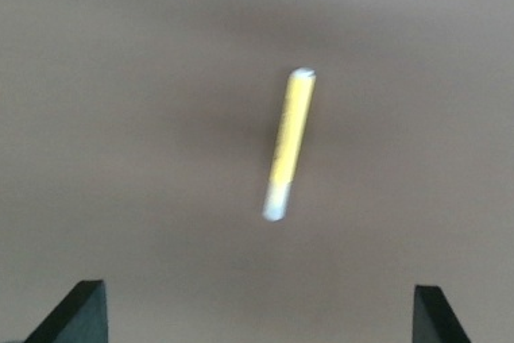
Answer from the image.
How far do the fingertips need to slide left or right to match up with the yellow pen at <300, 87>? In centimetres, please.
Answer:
It comes to 1.4 centimetres to the right.
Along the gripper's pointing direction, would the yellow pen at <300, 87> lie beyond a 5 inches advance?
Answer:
Yes
